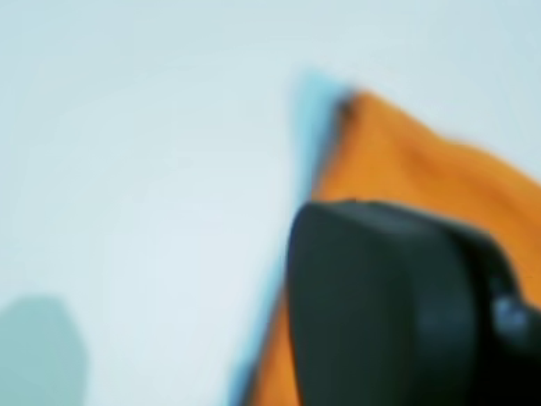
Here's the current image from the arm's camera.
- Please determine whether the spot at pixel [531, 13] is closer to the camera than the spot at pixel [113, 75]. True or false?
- False.
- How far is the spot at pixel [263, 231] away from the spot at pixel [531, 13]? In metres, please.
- 0.106 m.
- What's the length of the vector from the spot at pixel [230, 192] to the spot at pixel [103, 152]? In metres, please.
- 0.036 m.
